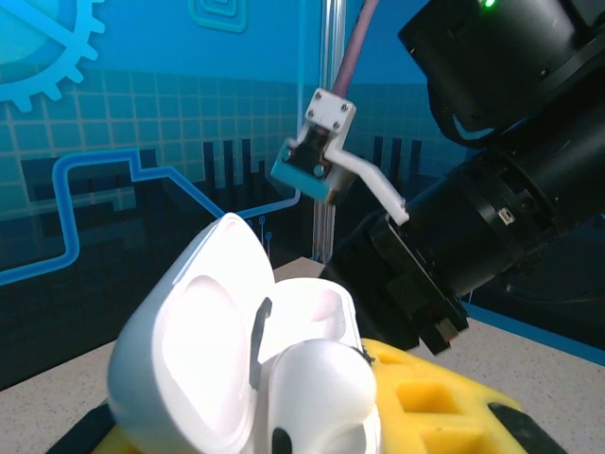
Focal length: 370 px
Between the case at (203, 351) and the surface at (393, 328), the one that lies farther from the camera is the surface at (393, 328).
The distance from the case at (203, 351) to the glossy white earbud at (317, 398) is 0.8in.
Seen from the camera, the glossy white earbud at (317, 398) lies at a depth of 2.2in.
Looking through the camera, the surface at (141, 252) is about 23.1in away.
